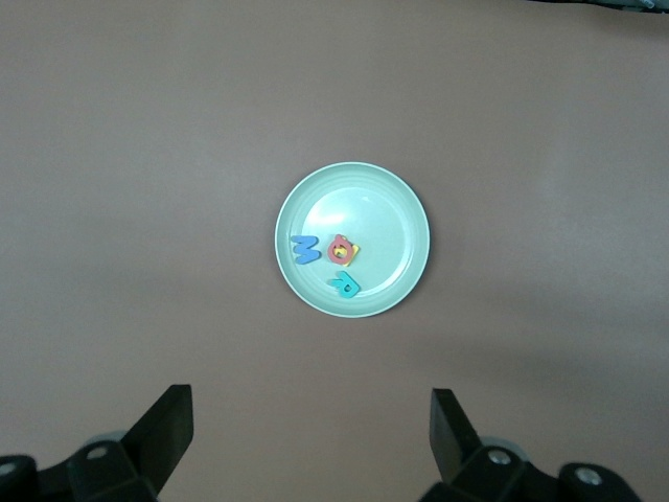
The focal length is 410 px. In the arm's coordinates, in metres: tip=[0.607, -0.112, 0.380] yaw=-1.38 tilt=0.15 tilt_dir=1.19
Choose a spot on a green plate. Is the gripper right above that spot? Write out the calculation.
Green plate: at (356, 201)
Going straight down, the gripper lands at: (366, 299)
Gap right in the picture ≈ -0.009 m
Gap up in the picture ≈ 0.130 m
Picture right, in the arm's axes = (cos(yaw), sin(yaw)) = (cos(-1.38), sin(-1.38)) = (0.190, -0.982)
Picture up, in the arm's axes = (-sin(yaw), cos(yaw)) = (0.982, 0.190)
Move = gap right * picture right + gap up * picture up = -0.009 * (0.190, -0.982) + 0.130 * (0.982, 0.190) = (0.126, 0.034) m
Goal = tip + move = (0.607, -0.112) + (0.126, 0.034) = (0.733, -0.078) m
Distance to move = sqrt(0.126^2 + 0.034^2) = 0.131 m
Lined up (within 0.02 m)? 0.131 >= 0.02, so no
